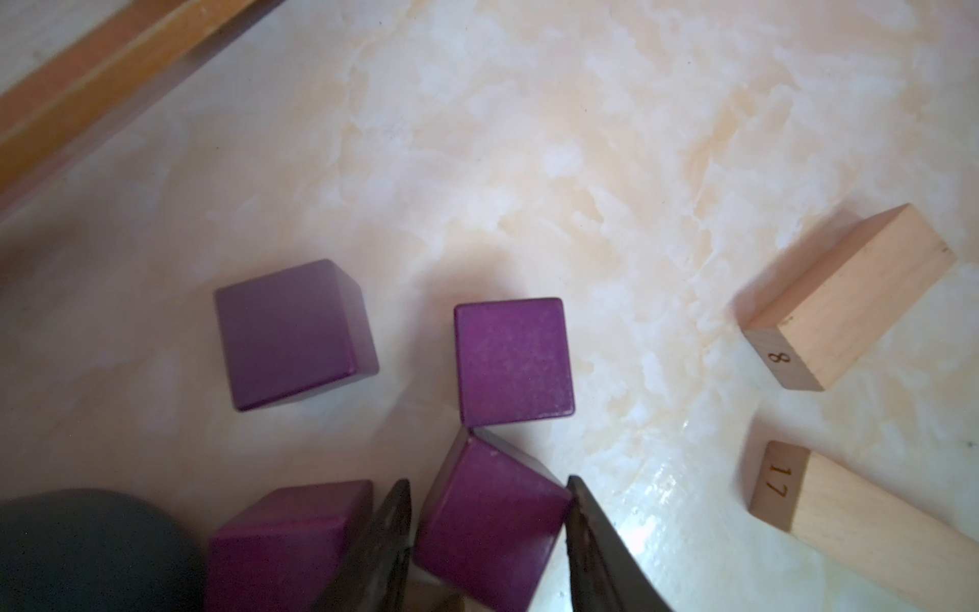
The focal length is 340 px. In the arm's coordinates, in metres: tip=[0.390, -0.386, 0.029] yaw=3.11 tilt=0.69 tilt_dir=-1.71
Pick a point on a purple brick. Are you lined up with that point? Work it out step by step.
Purple brick: at (297, 342)
Spot straight below the gripper: (484, 492)
Offset right in the picture ≈ -0.047 m
Offset up in the picture ≈ 0.037 m
Picture right, in the arm's axes = (cos(yaw), sin(yaw)) = (cos(3.11), sin(3.11)) = (-1.000, 0.032)
Picture up, in the arm's axes = (-sin(yaw), cos(yaw)) = (-0.032, -1.000)
Move = offset right × picture right + offset up × picture up = -0.047 × (-1.000, 0.032) + 0.037 × (-0.032, -1.000) = (0.046, -0.039) m
New position = tip + move = (0.390, -0.386) + (0.046, -0.039) = (0.436, -0.425) m
Distance to move = √(0.046² + (-0.039)²) = 0.060 m
Lined up (within 0.02 m)? 0.060 ≥ 0.02, so no
